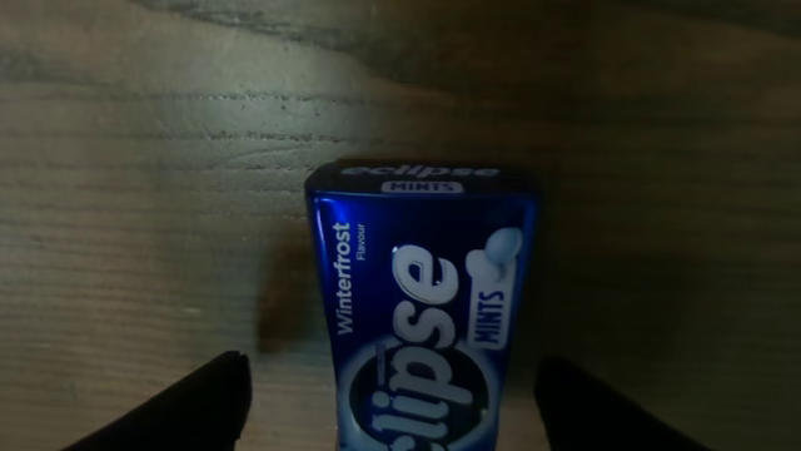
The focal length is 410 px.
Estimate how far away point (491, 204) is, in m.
0.067
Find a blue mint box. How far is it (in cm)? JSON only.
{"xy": [424, 327], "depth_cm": 7.5}
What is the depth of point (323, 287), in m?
0.074
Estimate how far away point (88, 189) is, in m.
0.090
